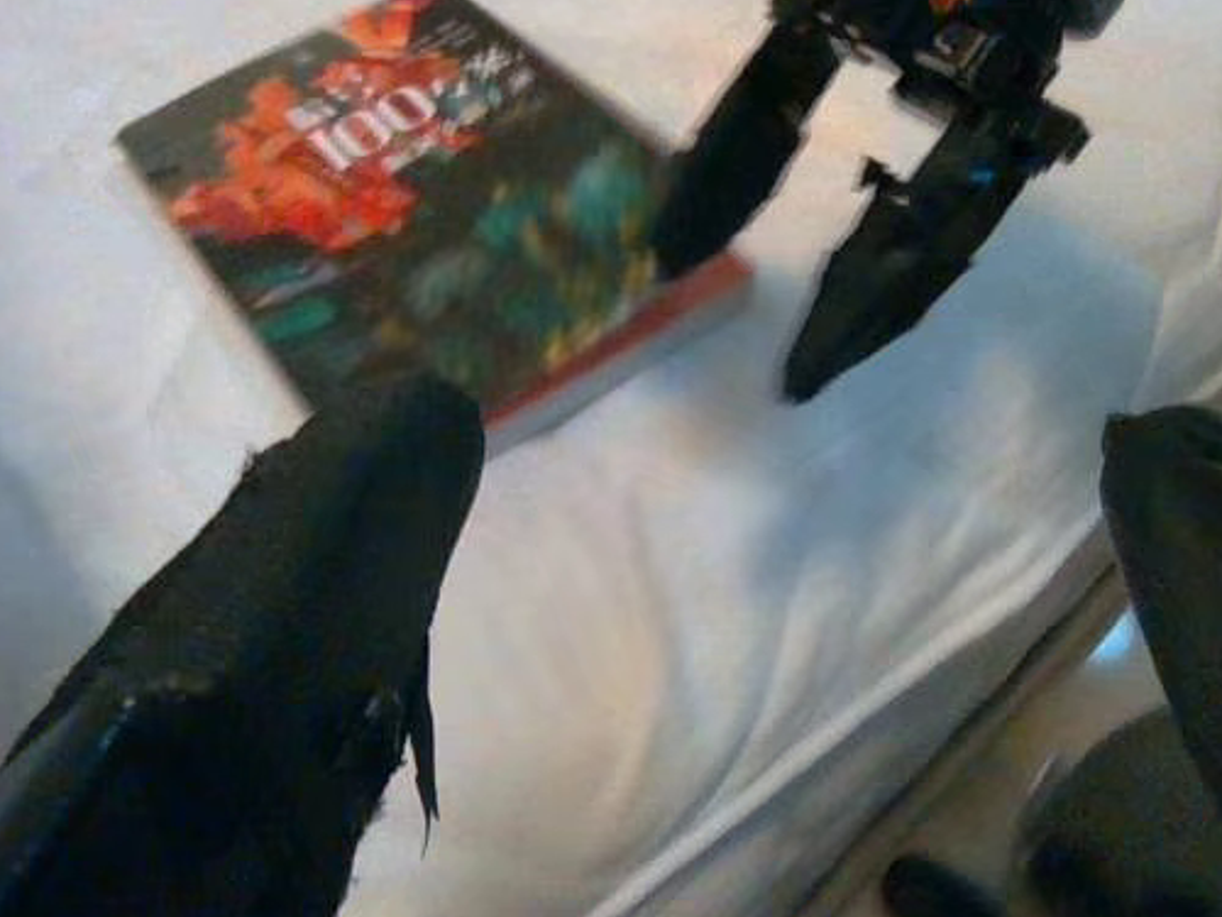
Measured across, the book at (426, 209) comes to 147 mm.
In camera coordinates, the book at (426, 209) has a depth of 343 mm.
